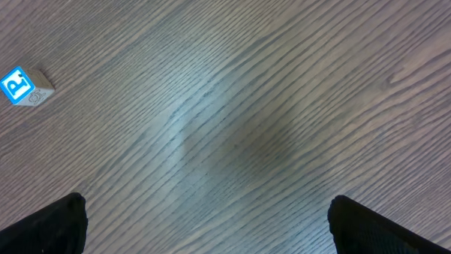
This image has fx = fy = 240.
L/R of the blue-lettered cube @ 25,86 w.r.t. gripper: left
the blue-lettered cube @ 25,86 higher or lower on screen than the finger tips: higher
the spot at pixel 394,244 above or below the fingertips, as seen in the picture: below
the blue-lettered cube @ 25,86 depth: 0.248m
